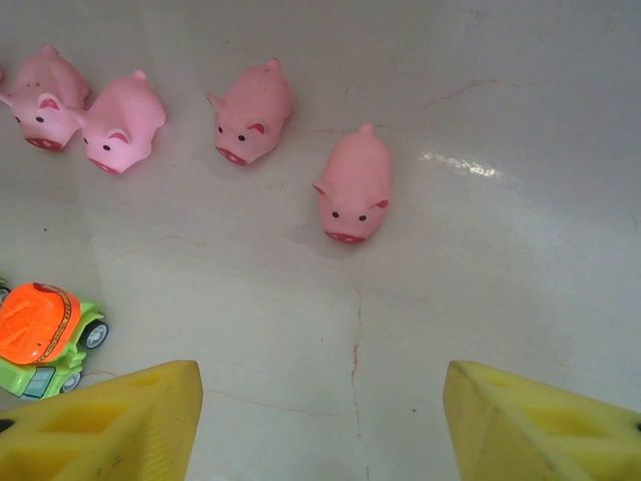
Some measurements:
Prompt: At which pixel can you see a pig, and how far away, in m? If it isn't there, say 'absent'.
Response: (x=353, y=185), 0.16 meters

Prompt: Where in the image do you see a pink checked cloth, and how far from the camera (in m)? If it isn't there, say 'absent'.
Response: absent

